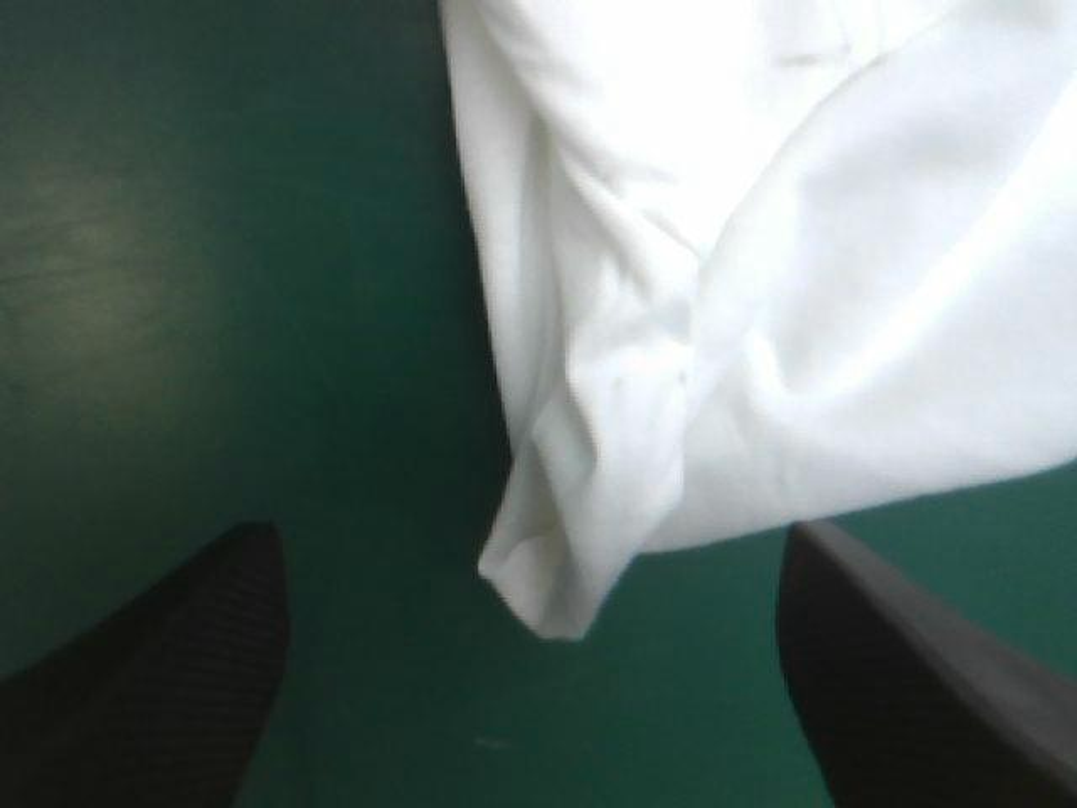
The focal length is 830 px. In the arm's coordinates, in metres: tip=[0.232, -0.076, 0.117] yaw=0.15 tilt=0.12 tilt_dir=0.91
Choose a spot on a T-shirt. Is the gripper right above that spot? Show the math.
T-shirt: pixel (556, 581)
Where the gripper would land: (528, 510)
Error right in the picture ≈ 0.004 m
Error up in the picture ≈ -0.010 m
Picture right, in the arm's axes = (cos(yaw), sin(yaw)) = (cos(0.15), sin(0.15)) = (0.989, 0.149)
Picture up, in the arm's axes = (-sin(yaw), cos(yaw)) = (-0.149, 0.989)
Move = error right * picture right + error up * picture up = 0.004 * (0.989, 0.149) + (-0.010) * (-0.149, 0.989) = (0.005, -0.009) m
Goal = tip + move = (0.232, -0.076) + (0.005, -0.009) = (0.237, -0.085) m
Distance to move = sqrt(0.005^2 + (-0.009)^2) = 0.010 m
Lined up (within 0.02 m)? 0.010 < 0.02, so yes
